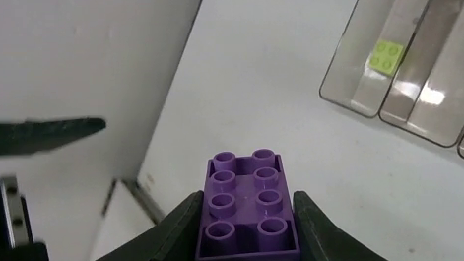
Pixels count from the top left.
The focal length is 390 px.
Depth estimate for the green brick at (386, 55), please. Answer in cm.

41.2

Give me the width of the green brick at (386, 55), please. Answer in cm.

3.2

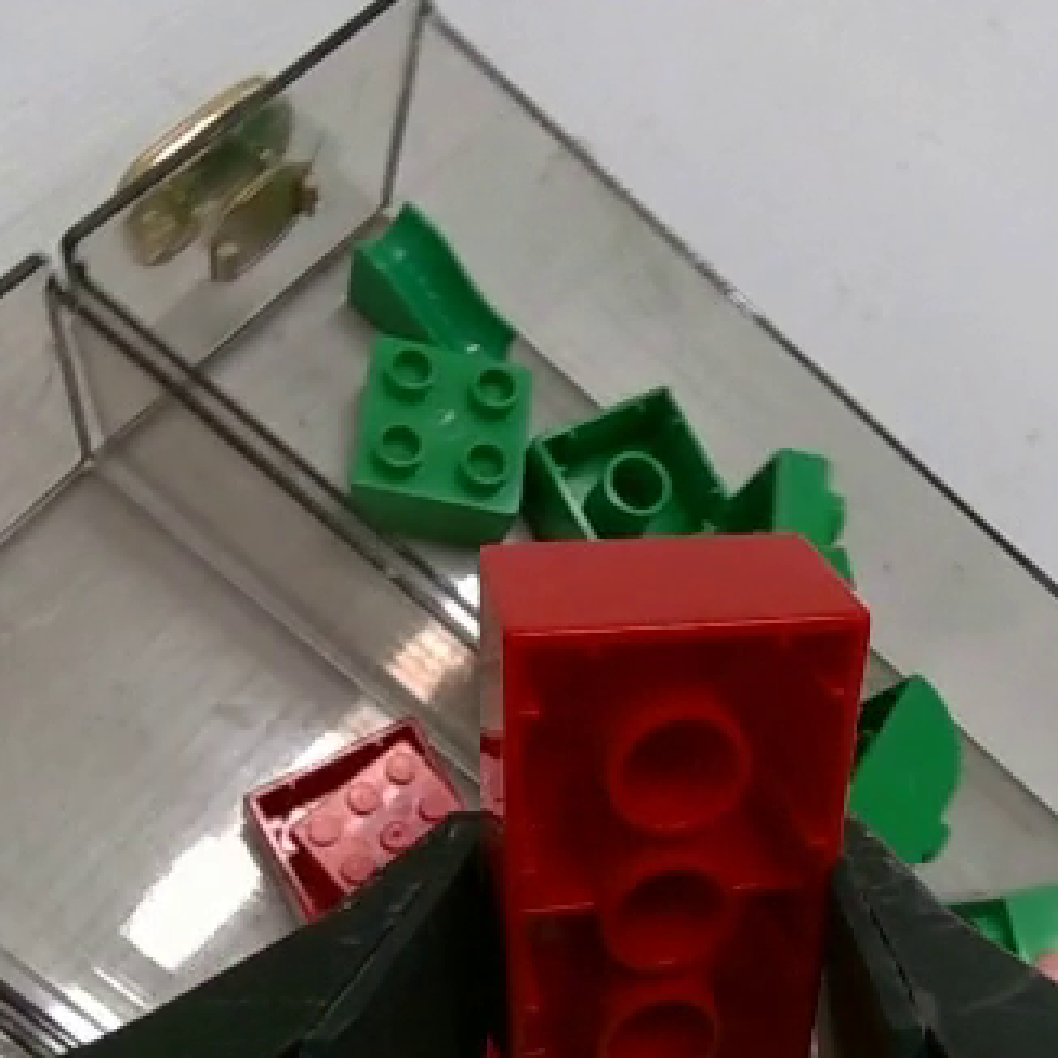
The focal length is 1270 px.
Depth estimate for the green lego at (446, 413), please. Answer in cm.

23.8

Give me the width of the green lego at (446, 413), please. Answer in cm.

3.0

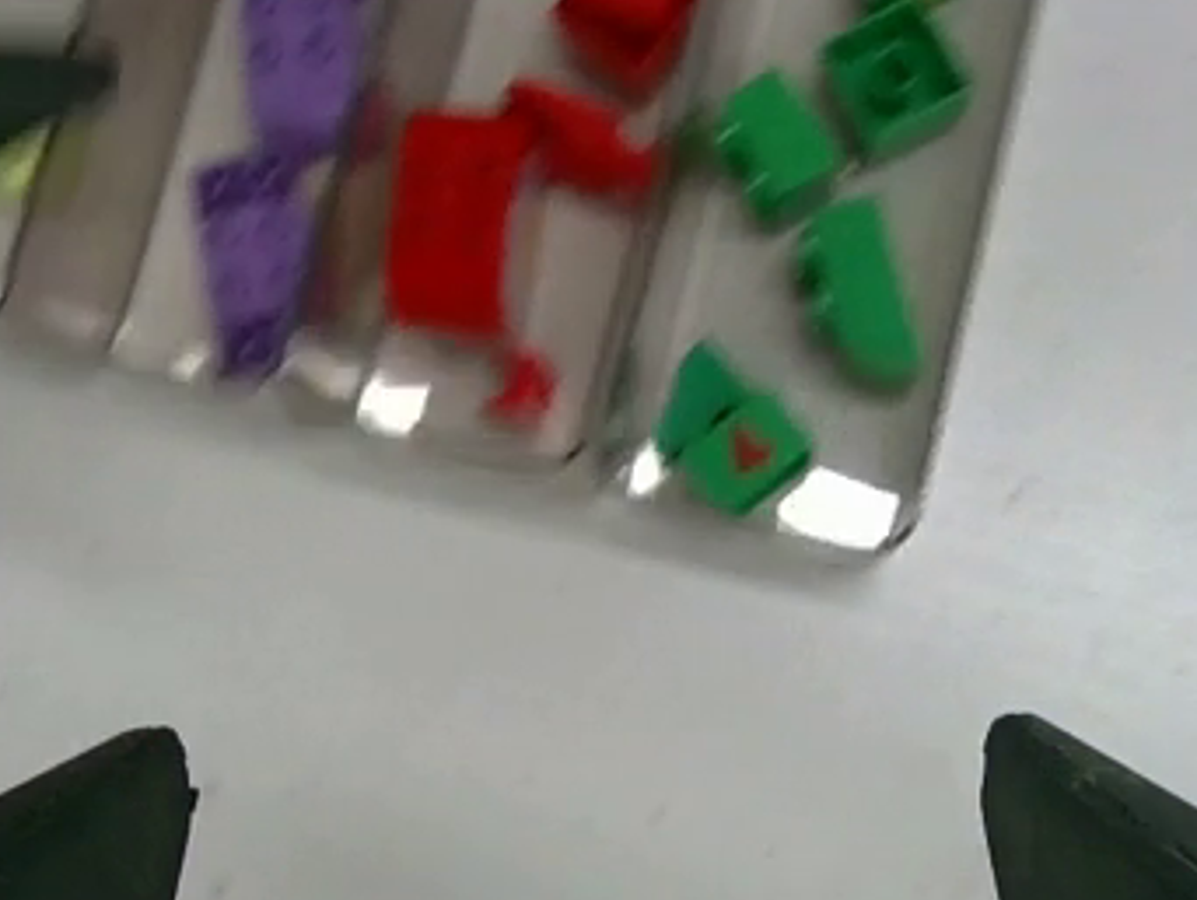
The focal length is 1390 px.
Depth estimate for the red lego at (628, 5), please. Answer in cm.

36.9

